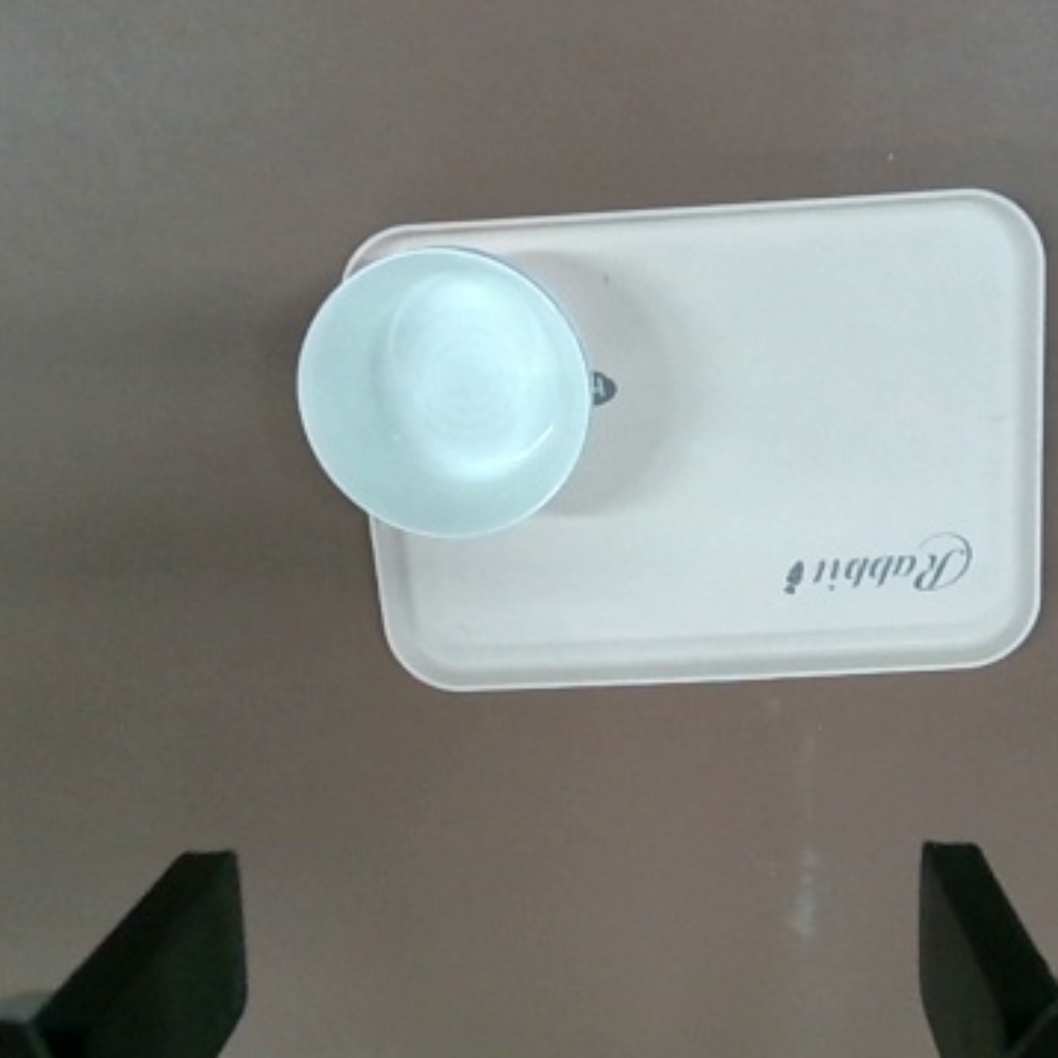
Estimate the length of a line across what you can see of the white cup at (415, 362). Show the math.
Physical size ≈ 12.0 cm
Edges: (339, 286), (550, 497)
Size in pixels = √((550 - 339)² + (497 - 286)²) = 298 px
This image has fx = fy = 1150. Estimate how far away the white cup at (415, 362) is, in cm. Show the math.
Distance from the camera = focal length · physical size / size in pixels = 1150 · 12.0 / 298 = 46.3 cm
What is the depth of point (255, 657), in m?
0.56
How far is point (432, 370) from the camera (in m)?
0.50
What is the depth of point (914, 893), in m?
0.58
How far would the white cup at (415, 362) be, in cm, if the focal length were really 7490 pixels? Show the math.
Distance from the camera = focal length · physical size / size in pixels = 7490 · 12.0 / 298 = 301.6 cm
